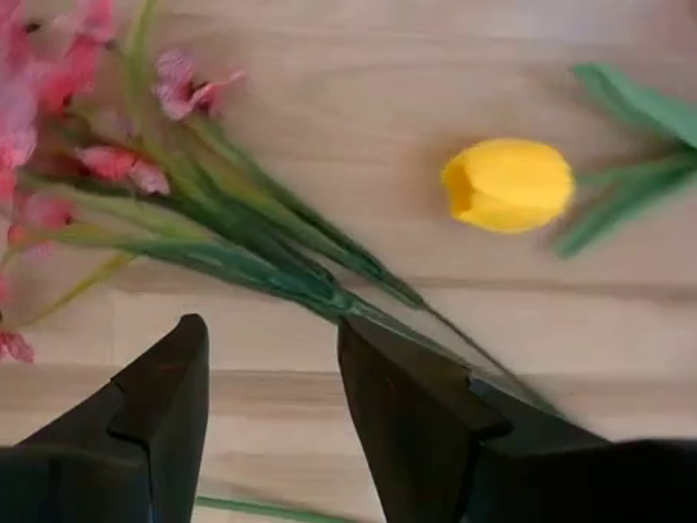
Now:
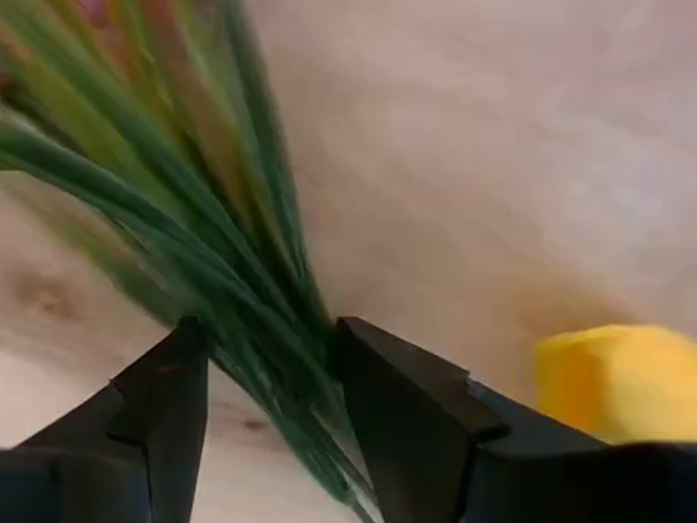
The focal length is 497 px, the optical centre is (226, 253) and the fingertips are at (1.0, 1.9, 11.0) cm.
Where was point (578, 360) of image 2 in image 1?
[458, 178]
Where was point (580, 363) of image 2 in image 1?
[460, 180]
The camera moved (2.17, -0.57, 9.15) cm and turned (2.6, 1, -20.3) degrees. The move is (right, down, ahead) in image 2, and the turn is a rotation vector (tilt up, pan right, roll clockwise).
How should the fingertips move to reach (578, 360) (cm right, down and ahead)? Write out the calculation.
Same point in image 1: (458, 178)
Lens distortion: small
Corrected for the turn = (458, 178) rotated by (-2.6, -1, 20.3) degrees = (455, 284)
Disparity in x = 455 - 578 = -123 px
Pixels from centre = 455 - 226 = 229 px
Depth = (focal length × move right - pixels from centre × move ahead) / disparity = (497 × 2.17 - 229 × 9.15) / (-123) = (1078.49 - 2095.35) / (-123) = -1016.86 / (-123) = 8.3 cm
Right of the camera = (x - centre x) × depth / focal length = (578 - 226) × 8.3 / 497 = 5.9 cm
Down from the camera = (y - centre y) × depth / focal length = (360 - 253) × 8.3 / 497 = 1.8 cm
Offset = (right, down, depth) - fingertips = (5.9, 1.8, 8.3) - (1.0, 1.9, 11.0) = (4.9, -0.1, -2.7) cm
Would the fingertips close on that exact spot? maybe
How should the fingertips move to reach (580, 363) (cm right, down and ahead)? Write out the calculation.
Same point in image 1: (460, 180)
Lens distortion: small
Corrected for the turn = (460, 180) rotated by (-2.6, -1, 20.3) degrees = (456, 286)
Disparity in x = 456 - 580 = -124 px
Pixels from centre = 456 - 226 = 230 px
Depth = (focal length × move right - pixels from centre × move ahead) / disparity = (497 × 2.17 - 230 × 9.15) / (-124) = (1078.49 - 2104.5) / (-124) = -1026.01 / (-124) = 8.3 cm
Right of the camera = (x - centre x) × depth / focal length = (580 - 226) × 8.3 / 497 = 5.9 cm
Down from the camera = (y - centre y) × depth / focal length = (363 - 253) × 8.3 / 497 = 1.8 cm
Offset = (right, down, depth) - fingertips = (5.9, 1.8, 8.3) - (1.0, 1.9, 11.0) = (4.9, -0.1, -2.7) cm
Would the fingertips close on that exact spot? maybe
